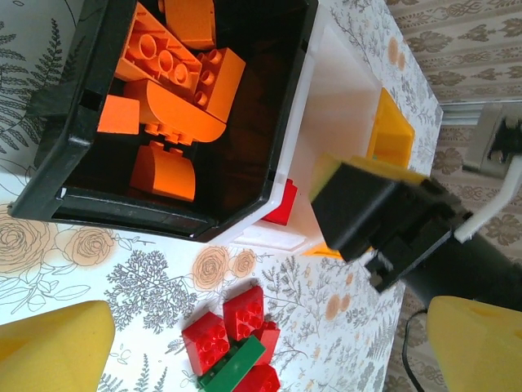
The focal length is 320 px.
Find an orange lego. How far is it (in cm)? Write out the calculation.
Location: (223, 67)
Endpoints: (205, 110), (225, 48)
Span in pixels = √((225 − 205)² + (110 − 48)²) = 65 px
Actual span ≈ 4.6 cm
Distance = focal length × actual span / span in pixels = 320 × 4.6 / 65 = 22.6 cm
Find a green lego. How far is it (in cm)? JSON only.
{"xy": [223, 377], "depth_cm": 27.5}
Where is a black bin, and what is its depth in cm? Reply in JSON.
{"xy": [66, 157], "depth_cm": 12.2}
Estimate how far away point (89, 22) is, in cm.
16.3
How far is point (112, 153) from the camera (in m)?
0.202
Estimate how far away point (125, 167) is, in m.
0.210
